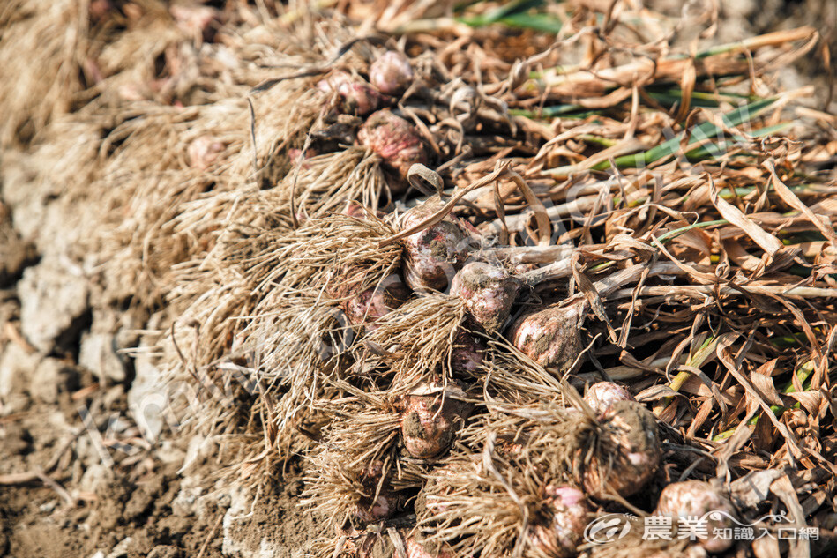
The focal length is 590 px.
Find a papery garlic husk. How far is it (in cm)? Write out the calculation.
Location: (623, 451)
Edge pixels: (604, 493), (643, 406)
Size in the image = √((643 - 604)² + (493 - 406)²) = 95 px
True size ≈ 4.8 cm
Depth = focal length · true size / size in the image = 590 · 4.8 / 95 = 29.8 cm
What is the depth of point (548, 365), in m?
0.343
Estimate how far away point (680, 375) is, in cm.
36.7
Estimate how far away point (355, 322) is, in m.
0.384
